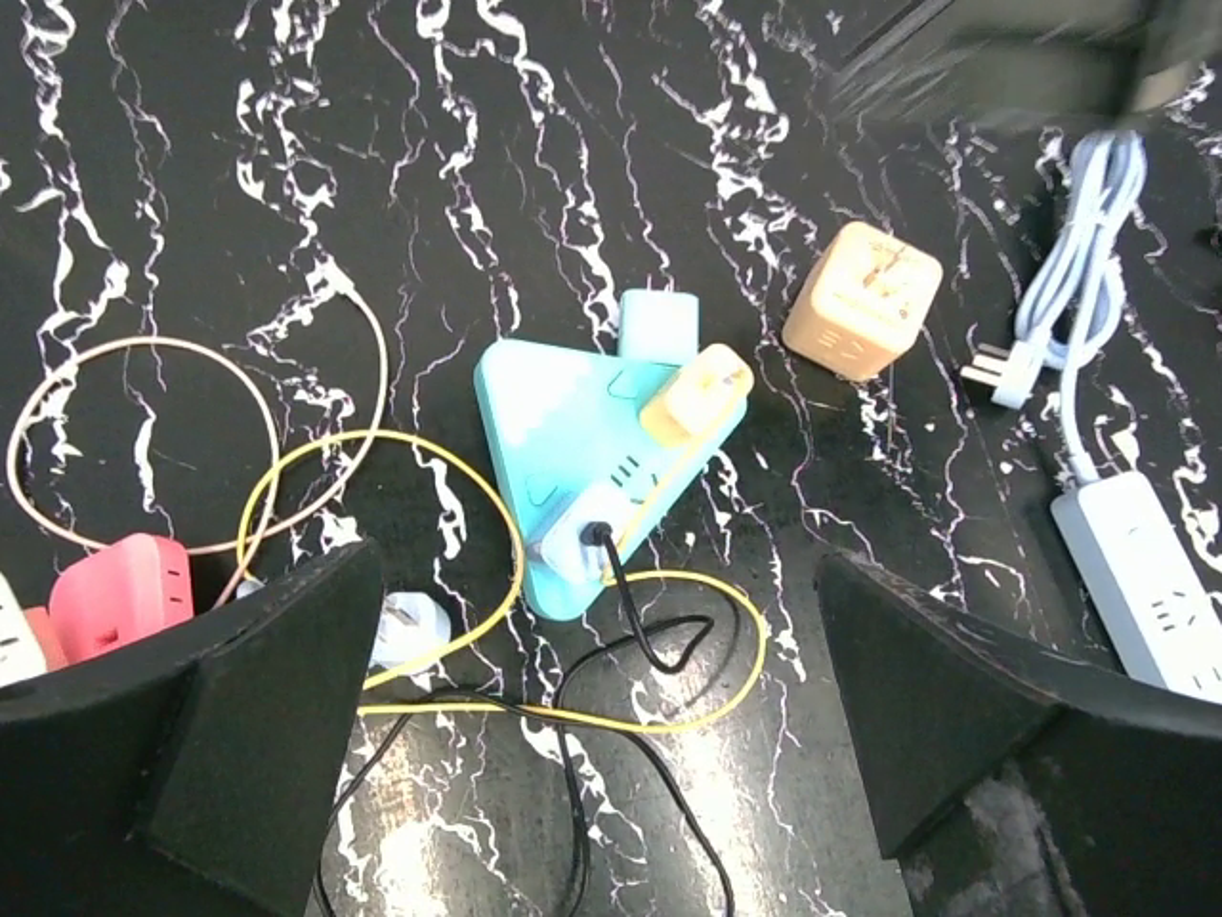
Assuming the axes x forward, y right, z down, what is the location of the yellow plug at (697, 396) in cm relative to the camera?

[32.9, 3.7, -3.0]

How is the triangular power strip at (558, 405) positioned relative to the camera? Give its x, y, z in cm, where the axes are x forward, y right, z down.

[35.6, -2.6, -2.8]

